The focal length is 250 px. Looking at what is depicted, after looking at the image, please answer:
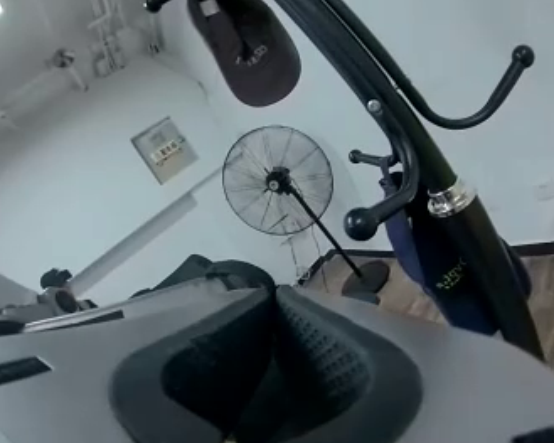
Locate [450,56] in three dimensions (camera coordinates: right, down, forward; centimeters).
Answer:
(73.6, -64.1, 79.5)

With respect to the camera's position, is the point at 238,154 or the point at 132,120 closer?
the point at 238,154

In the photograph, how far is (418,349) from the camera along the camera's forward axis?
0.066 meters

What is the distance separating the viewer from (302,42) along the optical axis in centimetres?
131.1

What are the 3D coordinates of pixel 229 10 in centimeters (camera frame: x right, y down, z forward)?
(-9.0, -39.4, 37.4)

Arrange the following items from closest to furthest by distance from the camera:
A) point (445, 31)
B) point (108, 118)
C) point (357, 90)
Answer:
point (357, 90), point (445, 31), point (108, 118)

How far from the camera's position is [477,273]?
255 mm

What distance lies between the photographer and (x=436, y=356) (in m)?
0.062

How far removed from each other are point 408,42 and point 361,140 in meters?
0.702

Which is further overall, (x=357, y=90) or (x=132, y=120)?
(x=132, y=120)

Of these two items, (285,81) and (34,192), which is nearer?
(285,81)

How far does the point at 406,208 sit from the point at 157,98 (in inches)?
119.33

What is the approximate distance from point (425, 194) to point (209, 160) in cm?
265.9

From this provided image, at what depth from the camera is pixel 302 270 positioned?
294.9cm

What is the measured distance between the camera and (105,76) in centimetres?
232.4

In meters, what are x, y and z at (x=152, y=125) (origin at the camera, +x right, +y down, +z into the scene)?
(-1.386, -1.011, 2.494)

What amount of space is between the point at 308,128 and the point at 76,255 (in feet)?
8.064

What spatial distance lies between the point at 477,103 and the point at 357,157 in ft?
3.138

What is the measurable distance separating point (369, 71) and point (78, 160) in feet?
9.732

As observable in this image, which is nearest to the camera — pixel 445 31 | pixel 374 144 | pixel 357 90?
pixel 357 90

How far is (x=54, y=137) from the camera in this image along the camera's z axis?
2108 millimetres

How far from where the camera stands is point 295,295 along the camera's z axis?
0.104 m

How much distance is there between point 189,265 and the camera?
1.149 meters
